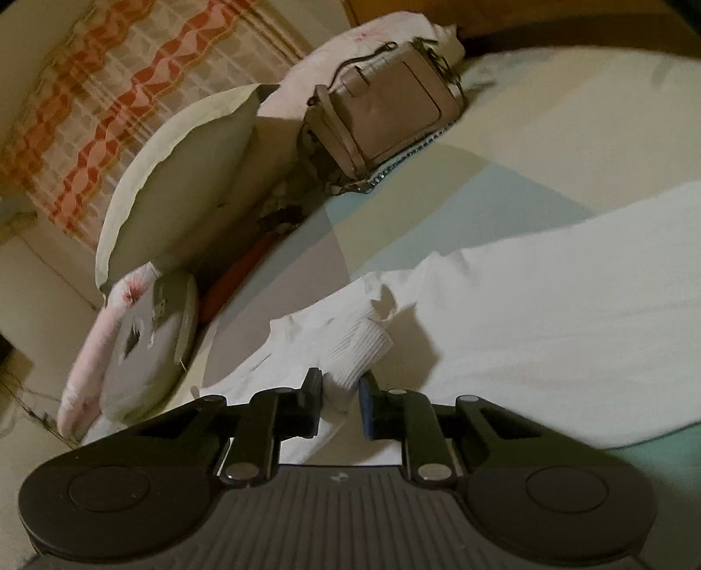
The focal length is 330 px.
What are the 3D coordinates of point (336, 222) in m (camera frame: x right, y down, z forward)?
(-0.004, -0.104, 0.420)

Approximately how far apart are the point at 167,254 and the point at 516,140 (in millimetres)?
639

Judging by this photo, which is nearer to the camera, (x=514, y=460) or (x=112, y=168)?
(x=514, y=460)

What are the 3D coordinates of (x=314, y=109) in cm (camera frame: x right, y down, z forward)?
(-3.8, -28.8, 42.9)

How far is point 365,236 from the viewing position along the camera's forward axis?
1.116 ft

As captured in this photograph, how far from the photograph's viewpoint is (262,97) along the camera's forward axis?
1.384 feet

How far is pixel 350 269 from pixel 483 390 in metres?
0.20

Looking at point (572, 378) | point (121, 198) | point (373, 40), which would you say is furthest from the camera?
point (373, 40)

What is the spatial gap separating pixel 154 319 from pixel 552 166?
0.63 m

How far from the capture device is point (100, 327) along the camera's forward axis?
729mm

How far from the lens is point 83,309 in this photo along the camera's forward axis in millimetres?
2077

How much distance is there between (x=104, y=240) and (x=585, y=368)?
24.45 inches

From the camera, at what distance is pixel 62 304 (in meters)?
1.90

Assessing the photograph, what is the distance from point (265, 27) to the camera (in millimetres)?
1569

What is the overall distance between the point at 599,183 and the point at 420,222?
6.40 inches

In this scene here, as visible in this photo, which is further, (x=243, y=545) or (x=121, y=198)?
(x=121, y=198)

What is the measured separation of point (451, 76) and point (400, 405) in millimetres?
471

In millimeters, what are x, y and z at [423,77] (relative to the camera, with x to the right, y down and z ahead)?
(113, -304, 358)

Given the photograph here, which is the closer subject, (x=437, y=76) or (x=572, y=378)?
(x=572, y=378)

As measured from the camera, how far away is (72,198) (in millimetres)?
1905

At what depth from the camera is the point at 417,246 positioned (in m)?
0.27

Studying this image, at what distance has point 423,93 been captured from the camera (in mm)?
370

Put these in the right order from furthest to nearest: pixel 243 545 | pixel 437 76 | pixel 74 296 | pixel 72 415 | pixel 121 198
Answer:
pixel 74 296 > pixel 72 415 > pixel 121 198 > pixel 437 76 > pixel 243 545
